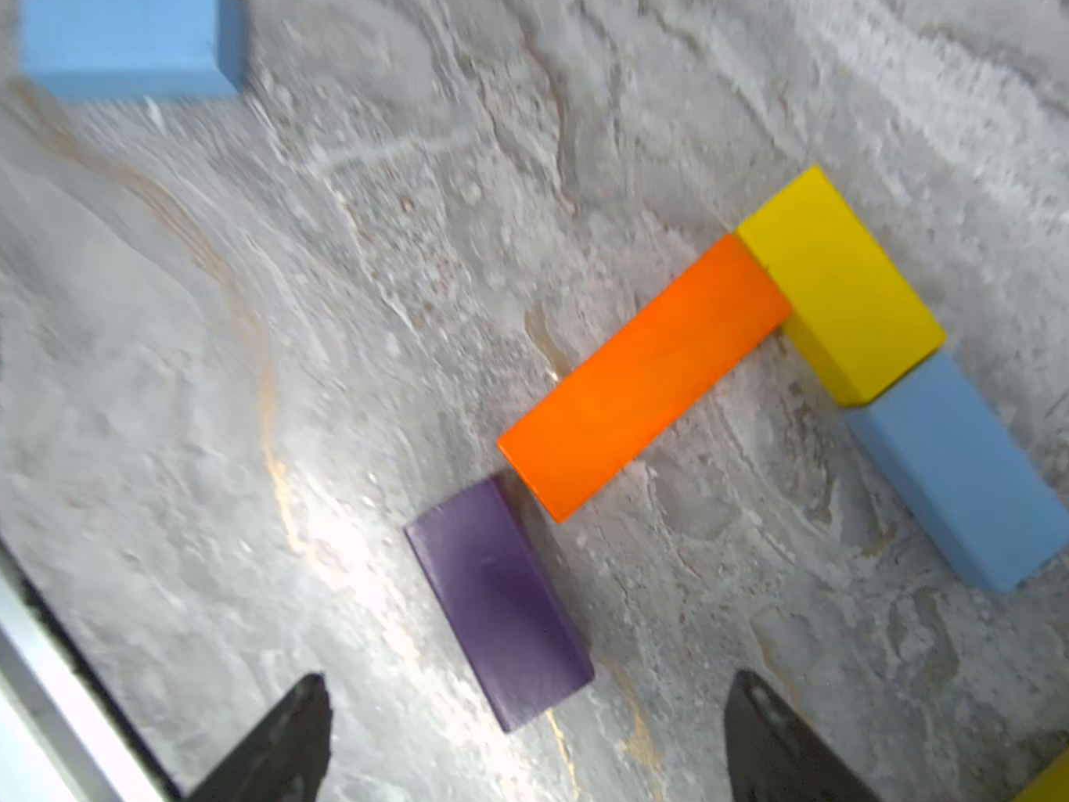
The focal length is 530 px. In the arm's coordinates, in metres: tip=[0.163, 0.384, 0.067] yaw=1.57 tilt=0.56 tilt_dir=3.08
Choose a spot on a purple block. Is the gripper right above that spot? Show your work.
Purple block: at (496, 596)
Going straight down, the gripper lands at: (529, 621)
Gap right in the picture ≈ -0.009 m
Gap up in the picture ≈ 0.006 m
Picture right, in the arm's axes = (cos(yaw), sin(yaw)) = (cos(1.57), sin(1.57)) = (0.001, 1.000)
Picture up, in the arm's axes = (-sin(yaw), cos(yaw)) = (-1.000, 0.001)
Move = gap right × picture right + gap up × picture up = -0.009 × (0.001, 1.000) + 0.006 × (-1.000, 0.001) = (-0.006, -0.009) m
Goal = tip + move = (0.163, 0.384) + (-0.006, -0.009) = (0.157, 0.375) m
Distance to move = √((-0.006)² + (-0.009)²) = 0.011 m
Lined up (within 0.02 m)? 0.011 < 0.02, so yes
